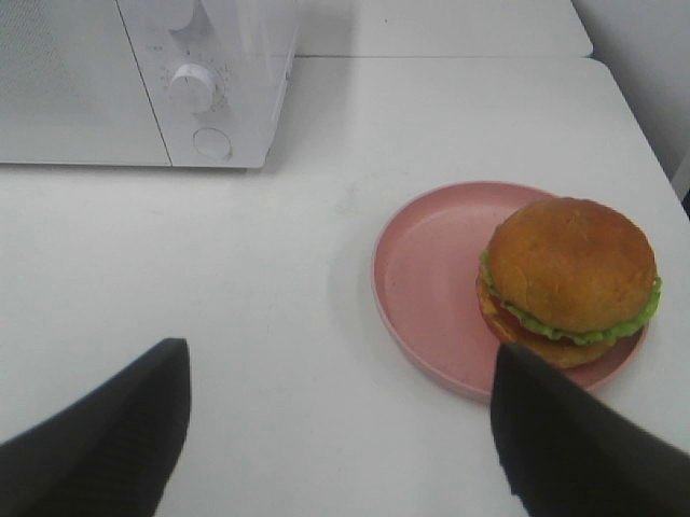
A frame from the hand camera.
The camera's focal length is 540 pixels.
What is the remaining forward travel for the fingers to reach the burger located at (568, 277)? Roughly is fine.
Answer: 20 cm
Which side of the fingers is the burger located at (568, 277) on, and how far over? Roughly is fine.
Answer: 14 cm to the right
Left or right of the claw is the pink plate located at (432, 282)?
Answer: Right
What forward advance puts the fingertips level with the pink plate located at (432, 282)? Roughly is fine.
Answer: 29 cm
